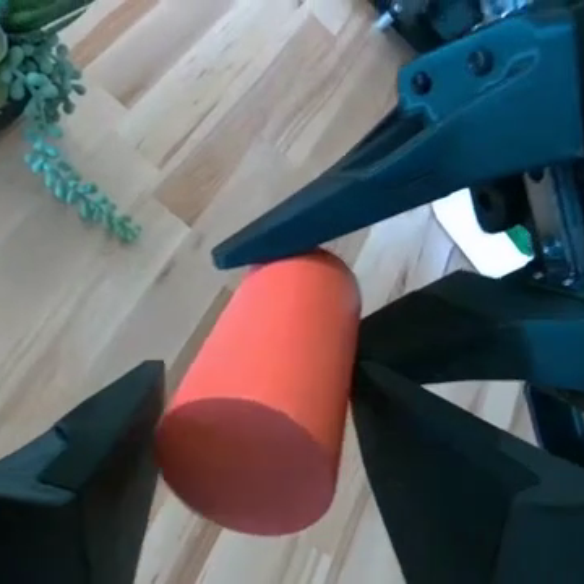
Q: Give me the range from the camera to the red-orange round block.
A: approx. 8.0 cm
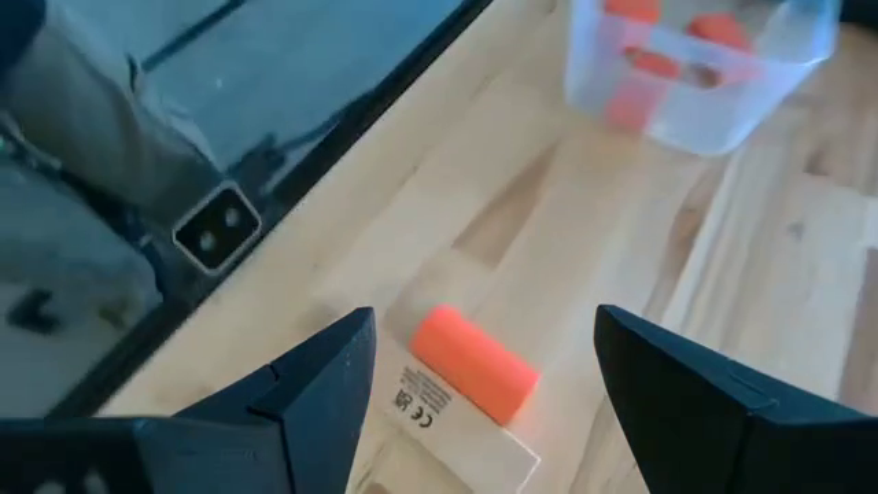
Q: Give me the range from the camera to the tan block at (436,410).
A: approx. 21.6 cm
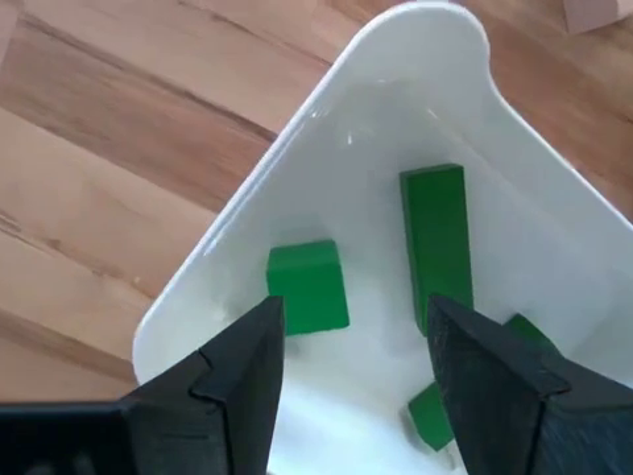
Q: Give me the range from the camera to the white bin at (325,172).
A: approx. 19.4 cm
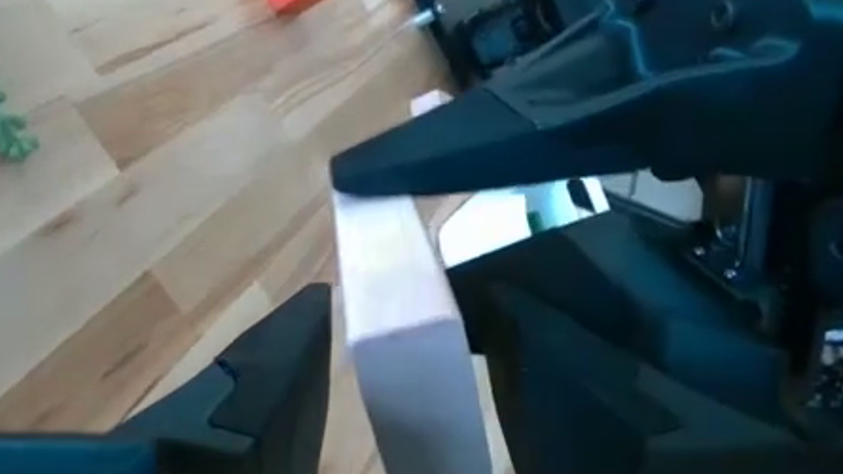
Q: Give me the range from the camera to the tan bar.
A: approx. 8.2 cm
